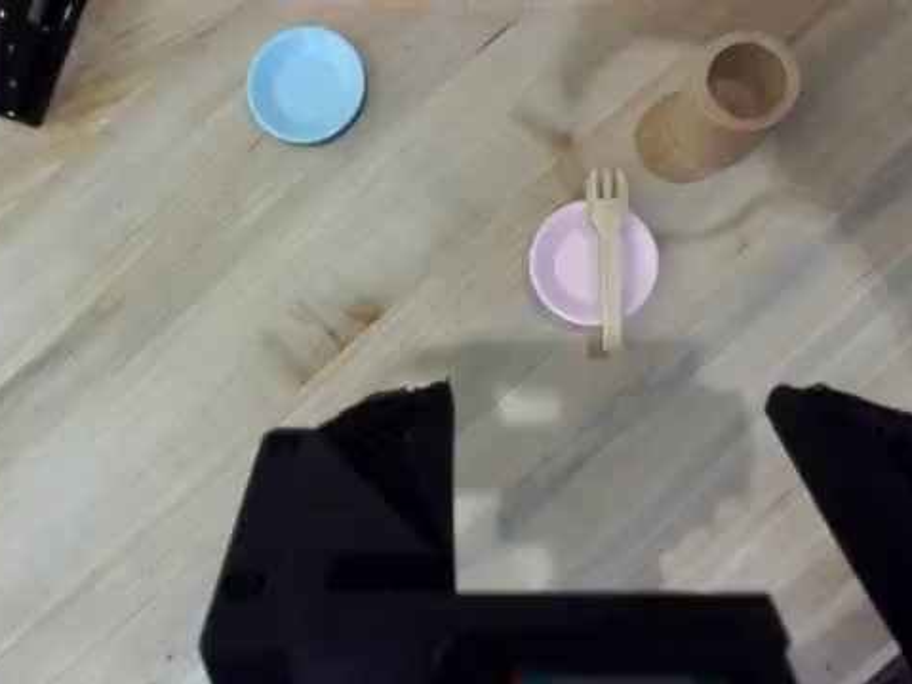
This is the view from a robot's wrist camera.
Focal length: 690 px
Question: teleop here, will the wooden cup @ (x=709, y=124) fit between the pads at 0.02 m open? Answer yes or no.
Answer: No.

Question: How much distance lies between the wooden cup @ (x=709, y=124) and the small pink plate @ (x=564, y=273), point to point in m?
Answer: 0.118 m.

